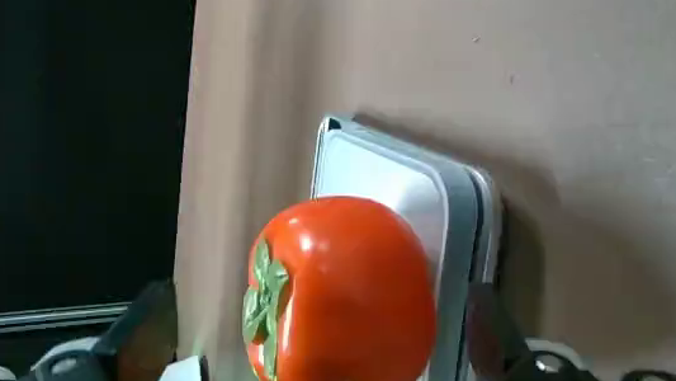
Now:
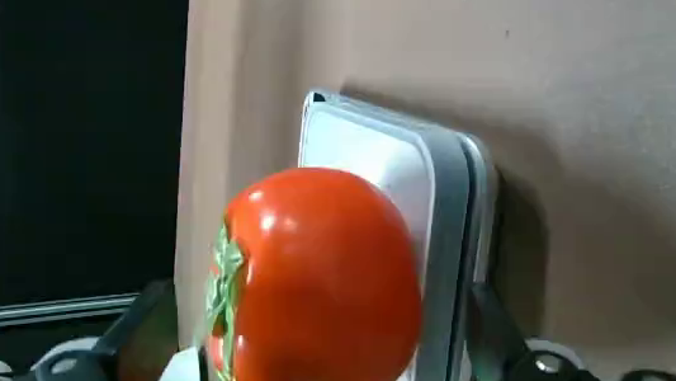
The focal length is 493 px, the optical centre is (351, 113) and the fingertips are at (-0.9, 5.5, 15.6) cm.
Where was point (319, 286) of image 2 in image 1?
[350, 300]
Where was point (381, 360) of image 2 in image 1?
[401, 364]
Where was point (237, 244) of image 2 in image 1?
[281, 263]
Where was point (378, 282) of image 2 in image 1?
[401, 297]
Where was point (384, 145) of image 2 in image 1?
[401, 175]
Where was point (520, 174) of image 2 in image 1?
[521, 204]
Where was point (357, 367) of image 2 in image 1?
[382, 370]
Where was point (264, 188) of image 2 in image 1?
[300, 214]
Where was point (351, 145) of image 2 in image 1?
[370, 172]
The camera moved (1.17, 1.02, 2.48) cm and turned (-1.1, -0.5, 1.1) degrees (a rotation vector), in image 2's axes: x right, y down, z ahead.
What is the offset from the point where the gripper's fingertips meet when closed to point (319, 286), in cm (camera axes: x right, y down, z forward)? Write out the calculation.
In image 1: (350, 300)
Lens distortion: small
Corrected for the turn = (350, 300) rotated by (1.1, 0.5, -1.1) degrees = (358, 289)
Shift in x = 358 - 319 = 39 px
Pixels from centre = 358 - 351 = 7 px
Depth = (focal length * move right - pixels from centre * move ahead) / shift = (493 * 1.17 - 7 * 2.48) / 39 = (576.81 - 17.36) / 39 = 559.45 / 39 = 14.3 cm
Right of the camera = (x - centre x) * depth / focal length = (319 - 351) * 14.3 / 493 = -0.9 cm
Down from the camera = (y - centre y) * depth / focal length = (286 - 113) * 14.3 / 493 = 5.0 cm
Offset = (right, down, depth) - fingertips = (-0.9, 5.0, 14.3) - (-0.9, 5.5, 15.6) = (0.0, -0.5, -1.3) cm
Would closing now pinch that exact spot? yes
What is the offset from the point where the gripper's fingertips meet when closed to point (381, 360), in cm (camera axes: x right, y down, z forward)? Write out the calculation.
In image 1: (401, 364)
Lens distortion: small
Corrected for the turn = (401, 364) rotated by (1.1, 0.5, -1.1) degrees = (410, 351)
Shift in x = 410 - 381 = 29 px
Pixels from centre = 410 - 351 = 59 px
Depth = (focal length * move right - pixels from centre * move ahead) / shift = (493 * 1.17 - 59 * 2.48) / 29 = (576.81 - 146.32) / 29 = 430.49 / 29 = 14.8 cm
Right of the camera = (x - centre x) * depth / focal length = (381 - 351) * 14.8 / 493 = 0.9 cm
Down from the camera = (y - centre y) * depth / focal length = (360 - 113) * 14.8 / 493 = 7.4 cm
Offset = (right, down, depth) - fingertips = (0.9, 7.4, 14.8) - (-0.9, 5.5, 15.6) = (1.8, 1.9, -0.8) cm
Would closing now pinch that exact spot? no
